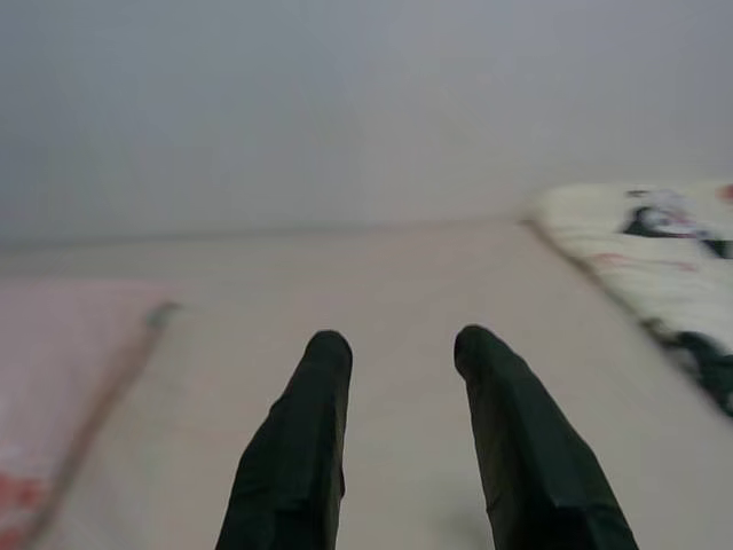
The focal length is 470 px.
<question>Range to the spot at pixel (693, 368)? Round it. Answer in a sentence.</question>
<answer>The distance from the camera to the spot at pixel (693, 368) is 25 inches.</answer>
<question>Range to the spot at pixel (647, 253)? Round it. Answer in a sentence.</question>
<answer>The distance from the camera to the spot at pixel (647, 253) is 32 inches.</answer>
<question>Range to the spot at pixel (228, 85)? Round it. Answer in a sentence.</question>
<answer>The distance from the camera to the spot at pixel (228, 85) is 33 inches.</answer>
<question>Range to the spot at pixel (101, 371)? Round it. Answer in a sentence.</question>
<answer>The distance from the camera to the spot at pixel (101, 371) is 22 inches.</answer>
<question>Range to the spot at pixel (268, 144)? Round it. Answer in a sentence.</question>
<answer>The distance from the camera to the spot at pixel (268, 144) is 35 inches.</answer>
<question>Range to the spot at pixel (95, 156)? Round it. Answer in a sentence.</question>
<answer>The distance from the camera to the spot at pixel (95, 156) is 34 inches.</answer>
